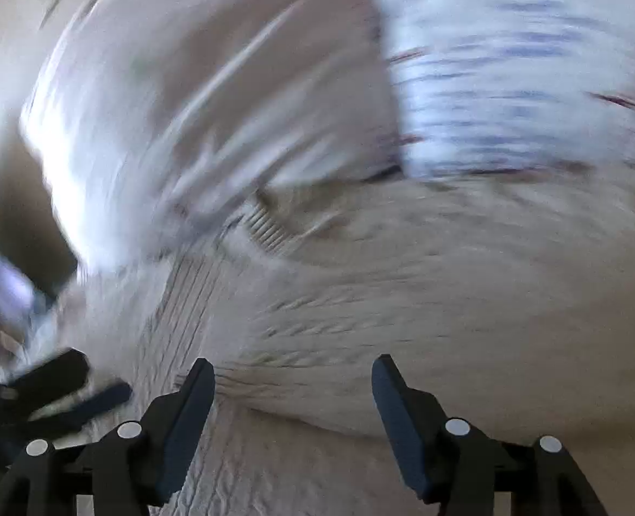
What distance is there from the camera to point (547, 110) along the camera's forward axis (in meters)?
0.177

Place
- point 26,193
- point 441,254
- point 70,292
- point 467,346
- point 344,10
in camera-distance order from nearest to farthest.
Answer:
point 467,346, point 441,254, point 344,10, point 70,292, point 26,193

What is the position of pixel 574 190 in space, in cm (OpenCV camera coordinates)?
(17.5, -4.8, 17.4)

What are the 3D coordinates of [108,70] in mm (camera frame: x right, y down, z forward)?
(-196, -186, 240)

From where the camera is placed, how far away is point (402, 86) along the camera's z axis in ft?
0.784

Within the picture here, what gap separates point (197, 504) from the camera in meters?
0.147

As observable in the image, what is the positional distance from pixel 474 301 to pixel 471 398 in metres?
0.054

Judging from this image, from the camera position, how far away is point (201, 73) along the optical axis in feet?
0.794

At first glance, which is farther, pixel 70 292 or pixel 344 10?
pixel 70 292

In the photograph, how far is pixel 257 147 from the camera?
0.930ft

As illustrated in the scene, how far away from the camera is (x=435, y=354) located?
0.158 metres

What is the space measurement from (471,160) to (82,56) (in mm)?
384

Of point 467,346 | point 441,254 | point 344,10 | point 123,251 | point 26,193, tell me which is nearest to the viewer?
point 467,346

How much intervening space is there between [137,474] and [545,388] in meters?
0.158

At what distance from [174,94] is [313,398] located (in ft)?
0.873

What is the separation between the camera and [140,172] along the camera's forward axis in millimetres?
300

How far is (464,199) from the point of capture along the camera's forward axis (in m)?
0.219

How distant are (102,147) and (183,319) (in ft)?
0.677

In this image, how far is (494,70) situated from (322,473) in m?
0.268

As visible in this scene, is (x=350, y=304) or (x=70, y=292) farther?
(x=70, y=292)

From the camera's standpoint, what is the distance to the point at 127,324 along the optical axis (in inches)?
12.39

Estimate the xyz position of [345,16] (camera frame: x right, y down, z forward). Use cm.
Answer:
(2.7, -20.1, 22.4)

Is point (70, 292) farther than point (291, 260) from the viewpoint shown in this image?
Yes
